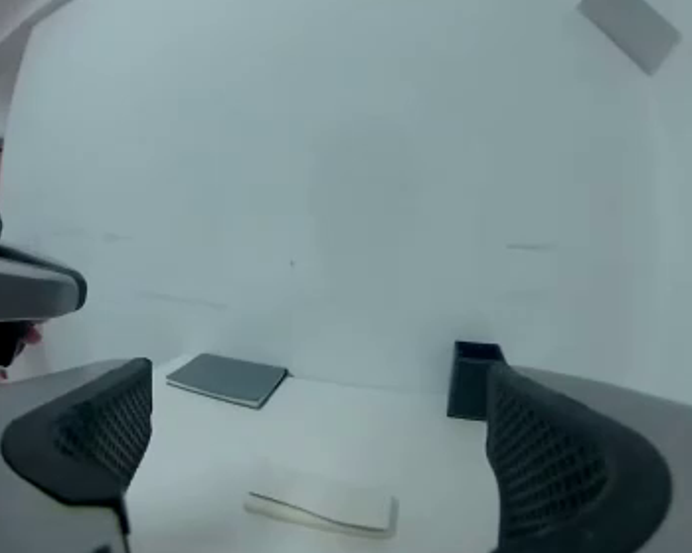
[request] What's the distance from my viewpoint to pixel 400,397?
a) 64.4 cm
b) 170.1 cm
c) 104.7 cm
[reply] a)
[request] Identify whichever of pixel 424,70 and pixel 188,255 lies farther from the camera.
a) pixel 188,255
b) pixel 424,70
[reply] a)
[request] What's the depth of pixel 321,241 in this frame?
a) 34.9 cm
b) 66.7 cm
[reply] b)
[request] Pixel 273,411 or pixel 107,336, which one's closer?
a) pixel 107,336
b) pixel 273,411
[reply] b)
